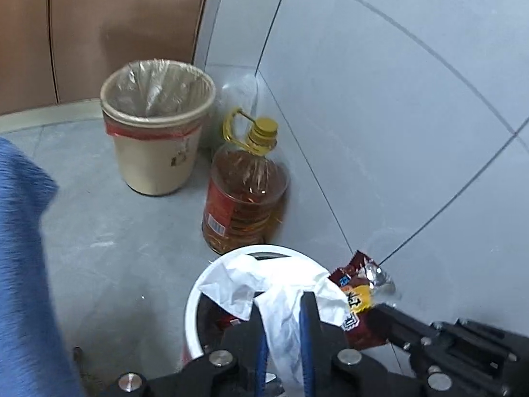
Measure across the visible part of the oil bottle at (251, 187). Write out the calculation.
Actual span ≈ 14.6 cm
Opposite edges: (210, 175), (282, 196)
Span in the image = √((282 - 210)² + (196 - 175)²) = 75 px
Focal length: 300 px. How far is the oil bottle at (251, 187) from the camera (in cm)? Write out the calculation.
Depth = focal length × actual span / span in the image = 300 × 14.6 / 75 = 58.4 cm
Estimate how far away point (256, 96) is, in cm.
70.3
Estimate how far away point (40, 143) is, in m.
0.695
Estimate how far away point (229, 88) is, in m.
0.700
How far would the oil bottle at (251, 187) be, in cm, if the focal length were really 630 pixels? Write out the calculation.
Depth = focal length × actual span / span in the image = 630 × 14.6 / 75 = 122.6 cm
